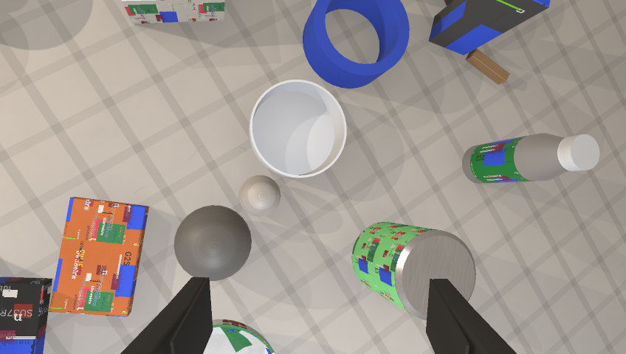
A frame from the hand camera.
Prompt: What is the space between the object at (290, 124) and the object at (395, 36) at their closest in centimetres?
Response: ~2.1 cm

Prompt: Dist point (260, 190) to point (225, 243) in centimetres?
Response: ~6.0 cm

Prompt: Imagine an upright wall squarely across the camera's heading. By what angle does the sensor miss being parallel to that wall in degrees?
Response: ~76°

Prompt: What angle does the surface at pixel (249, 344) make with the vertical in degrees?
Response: ~47°

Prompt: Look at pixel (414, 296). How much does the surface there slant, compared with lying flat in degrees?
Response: ~0°

